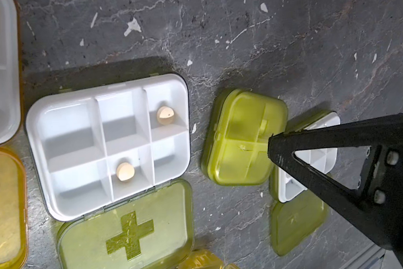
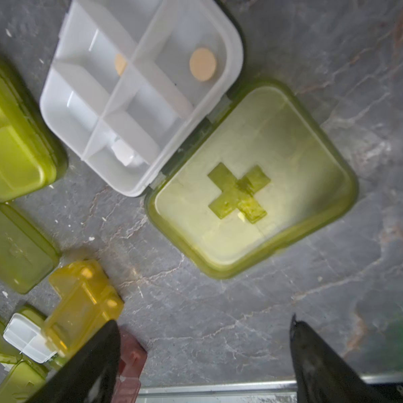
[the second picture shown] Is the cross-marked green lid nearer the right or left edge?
Right

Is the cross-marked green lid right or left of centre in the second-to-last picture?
Left

